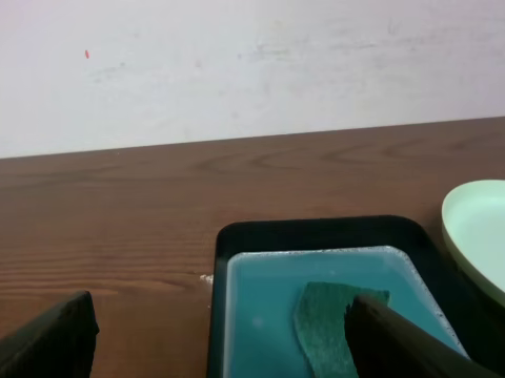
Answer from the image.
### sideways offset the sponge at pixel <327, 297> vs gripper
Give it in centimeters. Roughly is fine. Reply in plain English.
In the left-right direction, the sponge at pixel <327, 297> is displaced from the claw by 8cm right.

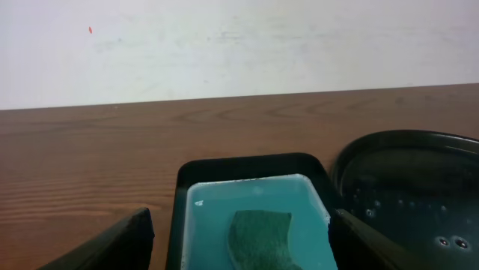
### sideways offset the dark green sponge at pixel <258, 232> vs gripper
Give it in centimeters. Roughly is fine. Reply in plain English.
In the left-right direction, the dark green sponge at pixel <258, 232> is displaced from the claw by 2cm right.

